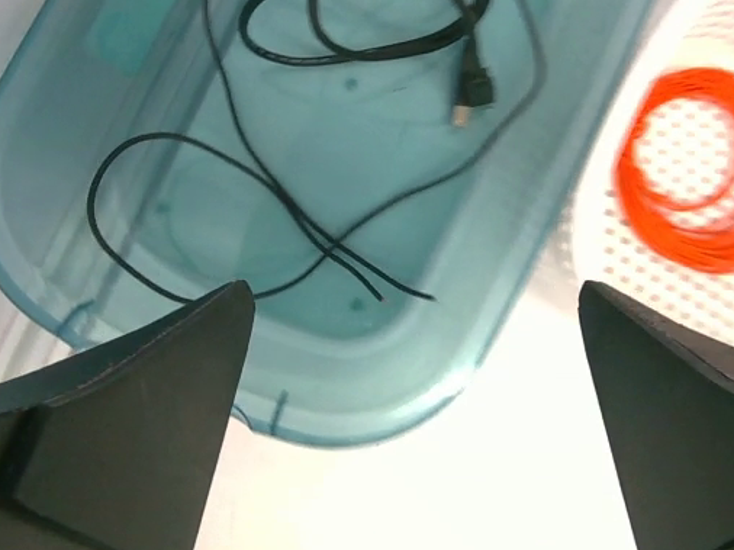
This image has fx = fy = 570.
Query: If one person said the black plug at 476,83 is left of the neat orange coil at 724,245 and another said the neat orange coil at 724,245 is left of the black plug at 476,83, which claim would be right, the first claim or the second claim?
Result: the first claim
Query: Because of the neat orange coil at 724,245, which side of the frame is the safe lane, right or left?
Result: left
Query: If you cropped rows off the top of the photo one at a time, which of the black plug at 476,83 or the neat orange coil at 724,245 would disappear first?
Result: the black plug
